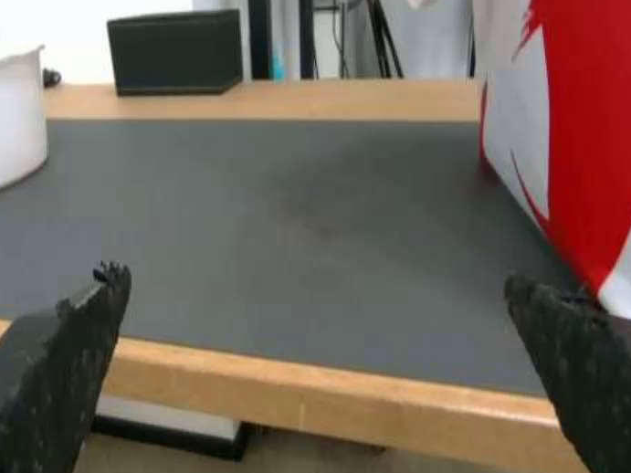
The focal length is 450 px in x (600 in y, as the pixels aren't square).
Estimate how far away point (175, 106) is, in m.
0.704
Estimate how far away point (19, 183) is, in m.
0.472
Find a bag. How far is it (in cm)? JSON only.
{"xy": [594, 46], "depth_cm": 18.9}
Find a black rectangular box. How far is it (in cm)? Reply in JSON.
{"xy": [177, 52], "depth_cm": 74.6}
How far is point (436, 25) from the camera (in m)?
2.704
